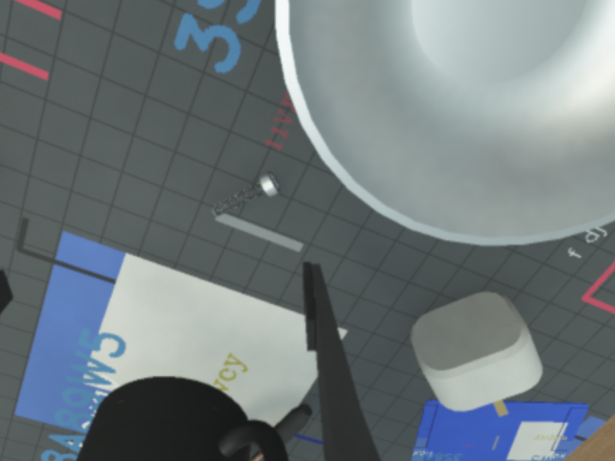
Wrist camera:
Which one is deeper in the image, the plug near (290, 426) or the surface at (444, 245)? the plug near (290, 426)
Which one is deeper in the image, the surface at (556, 161) or the card near (496, 437)? the card near (496, 437)
Which one is deeper in the image, the charger near (477, 352) or the surface at (577, 299)? the surface at (577, 299)
Q: distance between the bowl near (475, 82) and the card near (496, 437)? [centimetres] A rough figure will do. 20 centimetres
How far from the camera would you say the bowl near (475, 82) is? [centimetres] A rough figure will do. 17 centimetres
Give me the depth of the surface at (597, 183). [centimetres] A rough figure will do. 16 centimetres
